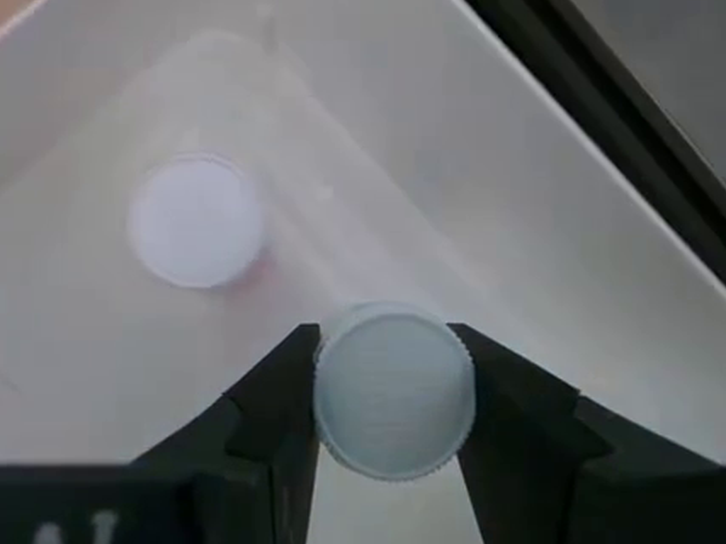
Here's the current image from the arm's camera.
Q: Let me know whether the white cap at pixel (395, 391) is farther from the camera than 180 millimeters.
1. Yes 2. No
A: 2
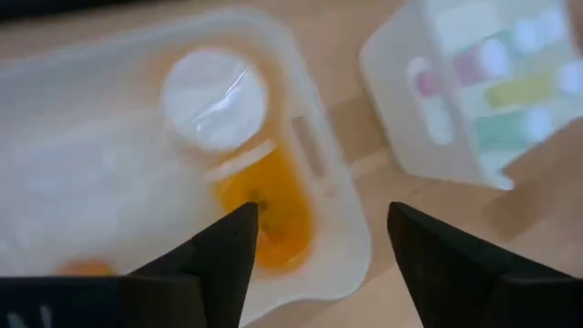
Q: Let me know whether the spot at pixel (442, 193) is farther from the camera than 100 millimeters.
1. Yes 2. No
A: 1
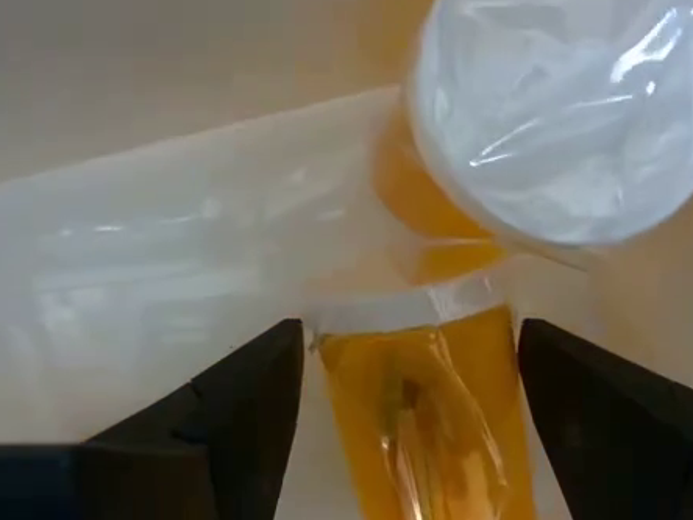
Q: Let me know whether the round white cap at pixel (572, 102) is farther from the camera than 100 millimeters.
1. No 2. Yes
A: 1
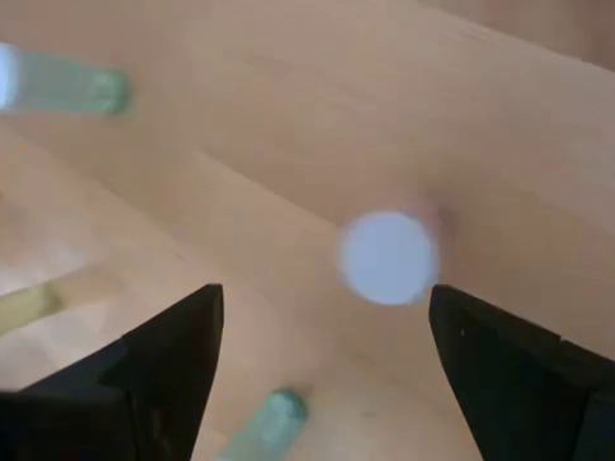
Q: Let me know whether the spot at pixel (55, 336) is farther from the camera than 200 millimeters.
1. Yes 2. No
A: 1
